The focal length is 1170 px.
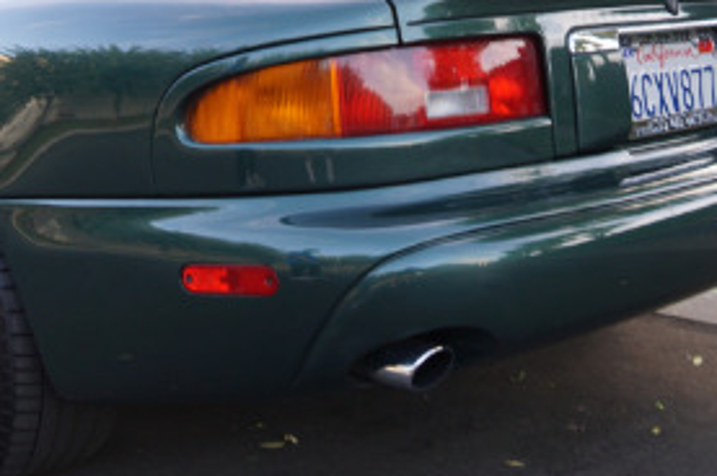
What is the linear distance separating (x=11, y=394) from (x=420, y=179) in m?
0.99

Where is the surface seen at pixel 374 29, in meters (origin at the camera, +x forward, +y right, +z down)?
(2.06, 0.03, -0.37)

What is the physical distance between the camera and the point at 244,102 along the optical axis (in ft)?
6.74

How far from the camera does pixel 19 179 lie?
7.60 ft

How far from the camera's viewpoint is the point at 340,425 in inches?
116

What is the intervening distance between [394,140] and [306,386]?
47 cm

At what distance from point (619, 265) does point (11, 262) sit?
119cm

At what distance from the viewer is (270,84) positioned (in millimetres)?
2049

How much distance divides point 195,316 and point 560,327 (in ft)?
2.18

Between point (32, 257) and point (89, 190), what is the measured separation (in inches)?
8.0

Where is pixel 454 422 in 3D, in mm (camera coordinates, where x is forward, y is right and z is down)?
(2923, 236, 457)

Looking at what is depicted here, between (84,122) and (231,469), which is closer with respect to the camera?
(84,122)

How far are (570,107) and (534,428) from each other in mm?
932

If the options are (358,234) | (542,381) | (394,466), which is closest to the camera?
(358,234)

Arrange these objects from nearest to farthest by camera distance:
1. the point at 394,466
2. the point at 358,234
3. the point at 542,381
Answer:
the point at 358,234 < the point at 394,466 < the point at 542,381

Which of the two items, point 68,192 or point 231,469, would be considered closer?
point 68,192

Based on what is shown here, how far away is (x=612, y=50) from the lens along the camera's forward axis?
92.6 inches

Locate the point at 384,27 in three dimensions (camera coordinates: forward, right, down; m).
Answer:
(2.06, 0.05, -0.38)

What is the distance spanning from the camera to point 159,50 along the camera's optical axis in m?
2.12

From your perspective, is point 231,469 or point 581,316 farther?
point 231,469

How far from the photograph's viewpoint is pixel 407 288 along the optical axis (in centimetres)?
195

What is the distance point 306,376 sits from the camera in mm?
2077

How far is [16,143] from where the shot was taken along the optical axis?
232 centimetres
